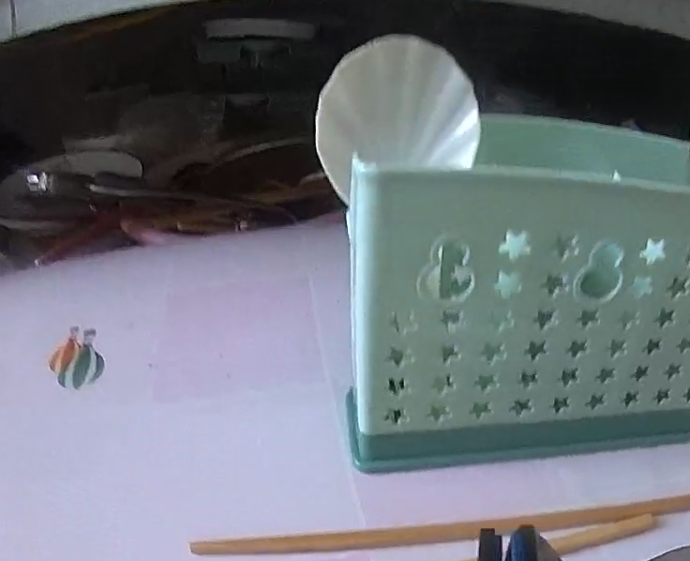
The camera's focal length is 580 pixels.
Prompt: distance camera the chopsticks @ (421, 533)
[cm]
Response: 21.7 centimetres

Prompt: Which one is more distant from the lens: point (200, 22) or the pink tablecloth @ (73, 490)?
Response: point (200, 22)

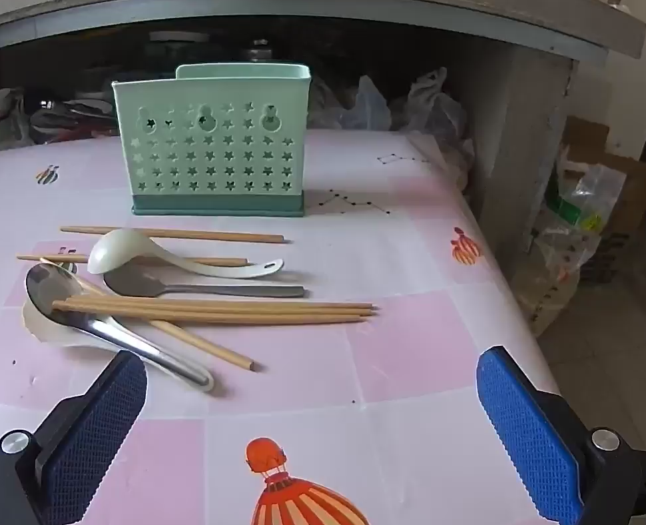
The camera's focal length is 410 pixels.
Prompt: distance camera the pink table @ (410, 392)
[cm]
Response: 25.4 centimetres

Prompt: Which one is more distant from the lens: the mint green utensil holder @ (212, 140) or point (513, 330)?
Response: the mint green utensil holder @ (212, 140)

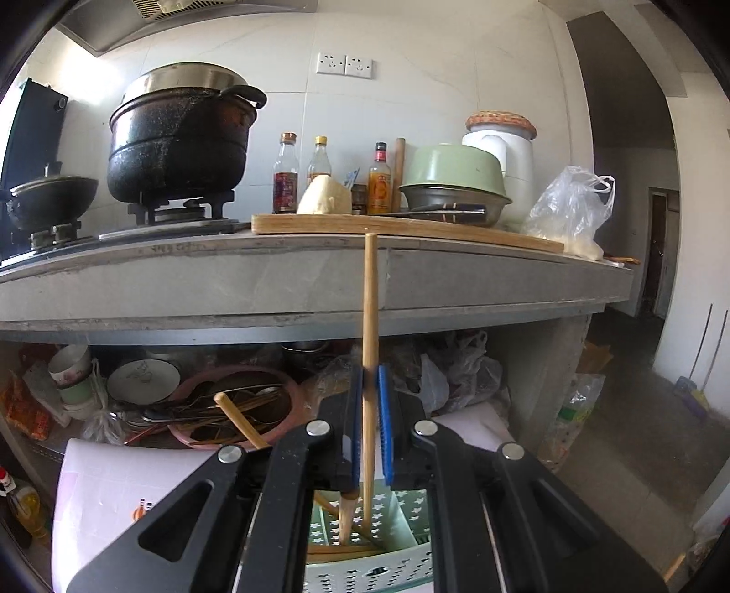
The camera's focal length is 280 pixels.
Prompt: distance camera point (313, 470)
[cm]
Response: 6.9 centimetres

Prompt: Which one is more distant from the lens: the chopstick @ (368, 347) or point (241, 267)?
Response: point (241, 267)

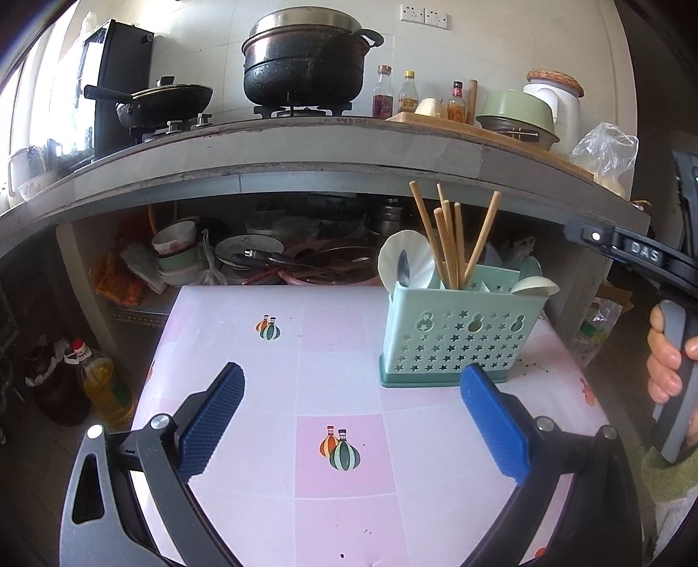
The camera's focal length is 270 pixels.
Prompt: distance camera point (316, 475)
[cm]
Response: 21.3 centimetres

Prompt: Which one is more distant from the lens: the pink checked desk @ (279, 362) or point (408, 281)?
Response: the pink checked desk @ (279, 362)

